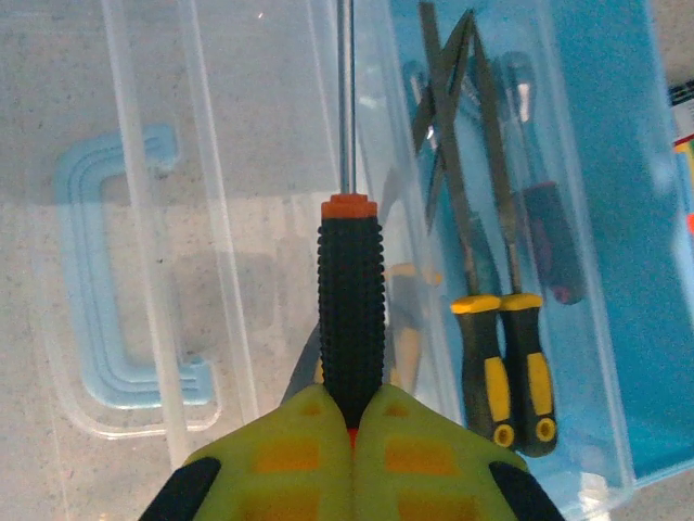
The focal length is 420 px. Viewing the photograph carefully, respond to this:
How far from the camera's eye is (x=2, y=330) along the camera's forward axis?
0.181m

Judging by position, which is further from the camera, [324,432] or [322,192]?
[322,192]

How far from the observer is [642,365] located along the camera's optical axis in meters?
0.231

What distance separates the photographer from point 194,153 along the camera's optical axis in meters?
0.209

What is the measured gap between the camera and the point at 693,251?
0.206 meters

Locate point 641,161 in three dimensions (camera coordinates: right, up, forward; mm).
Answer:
(155, 52, 220)

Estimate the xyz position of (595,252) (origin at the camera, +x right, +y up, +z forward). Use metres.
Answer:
(0.149, 0.005, 0.250)

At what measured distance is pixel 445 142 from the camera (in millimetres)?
159

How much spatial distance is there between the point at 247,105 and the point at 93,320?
12.8 cm

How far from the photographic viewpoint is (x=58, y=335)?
187 mm

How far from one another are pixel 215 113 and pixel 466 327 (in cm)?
16.0

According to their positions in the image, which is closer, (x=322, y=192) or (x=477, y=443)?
(x=477, y=443)

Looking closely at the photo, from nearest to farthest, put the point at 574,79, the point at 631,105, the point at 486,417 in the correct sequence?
1. the point at 486,417
2. the point at 631,105
3. the point at 574,79

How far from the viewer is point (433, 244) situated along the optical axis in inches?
6.14

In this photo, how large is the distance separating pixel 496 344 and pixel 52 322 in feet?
0.619

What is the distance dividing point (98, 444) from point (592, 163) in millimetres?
298

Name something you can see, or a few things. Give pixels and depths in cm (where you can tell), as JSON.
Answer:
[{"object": "files", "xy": [504, 358], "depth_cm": 16.0}, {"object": "clear lid", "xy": [217, 217]}, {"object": "black-handled screwdriver", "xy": [351, 304], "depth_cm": 8.5}]

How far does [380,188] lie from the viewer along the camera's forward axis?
0.507ft
